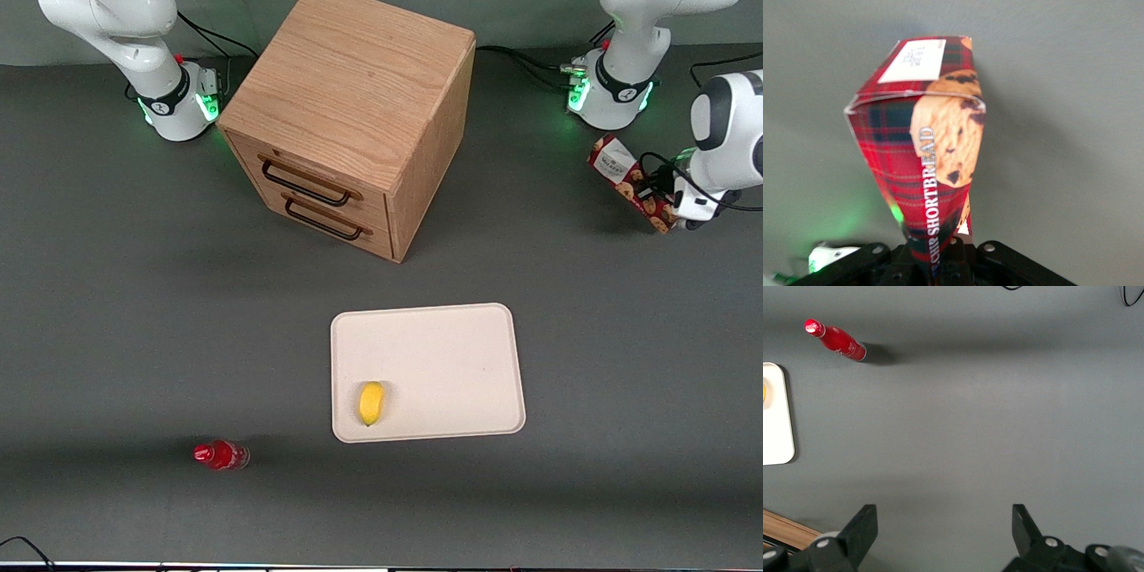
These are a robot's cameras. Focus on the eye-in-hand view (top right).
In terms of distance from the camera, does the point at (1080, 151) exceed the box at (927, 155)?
Yes
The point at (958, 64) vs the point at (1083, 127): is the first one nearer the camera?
Yes
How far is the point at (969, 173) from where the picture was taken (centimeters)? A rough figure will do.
The z-distance from the camera to the point at (969, 173) is 8 cm.
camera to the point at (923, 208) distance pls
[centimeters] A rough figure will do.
Along the camera's viewing axis, the point at (923, 208) is 8 cm out.
